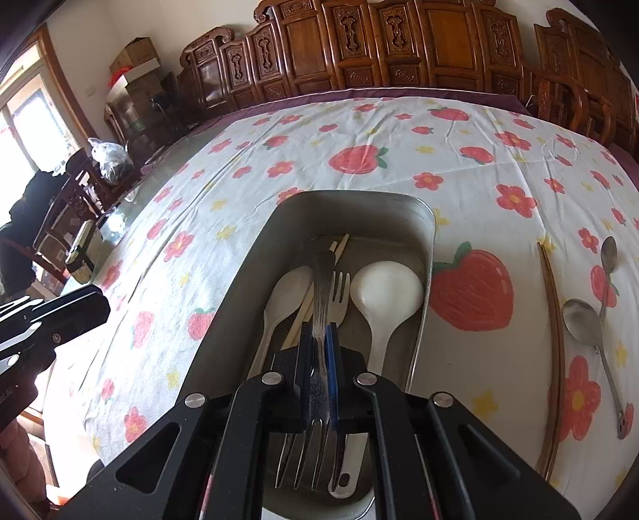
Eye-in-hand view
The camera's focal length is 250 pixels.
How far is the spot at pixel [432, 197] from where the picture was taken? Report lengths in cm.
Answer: Roughly 23.2 centimetres.
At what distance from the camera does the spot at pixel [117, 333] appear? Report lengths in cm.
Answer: 24.0 centimetres, roughly.
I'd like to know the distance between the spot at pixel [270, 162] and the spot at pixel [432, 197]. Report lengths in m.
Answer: Somewhere around 0.255 metres.
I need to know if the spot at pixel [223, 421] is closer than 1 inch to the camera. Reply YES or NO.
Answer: NO
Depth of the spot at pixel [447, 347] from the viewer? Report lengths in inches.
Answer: I'd say 5.8 inches.
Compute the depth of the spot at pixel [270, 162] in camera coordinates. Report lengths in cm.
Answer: It's roughly 36.4 centimetres from the lens.
